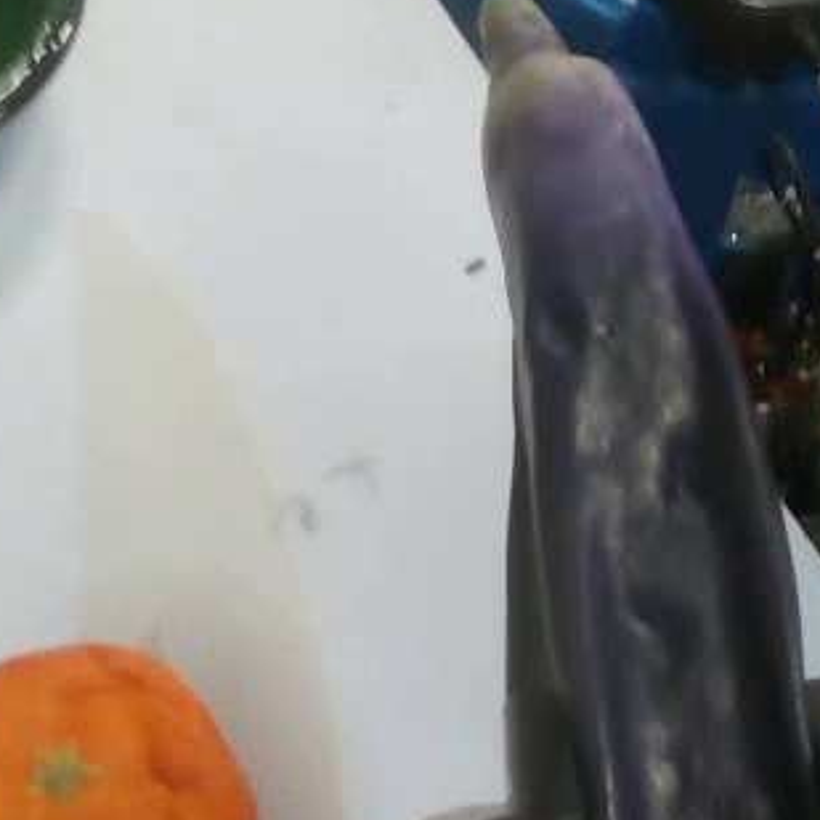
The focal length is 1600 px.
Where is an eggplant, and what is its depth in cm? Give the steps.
Position in the image: (654, 595)
Edges: (513, 535), (769, 490)
Span in the image = sqrt((769 - 513)^2 + (535 - 490)^2) = 260 px
Actual span: about 2.9 cm
Depth = focal length * actual span / span in the image = 1600 * 2.9 / 260 = 17.8 cm
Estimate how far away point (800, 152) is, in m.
1.073
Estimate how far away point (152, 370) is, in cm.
35.7
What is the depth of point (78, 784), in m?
0.230
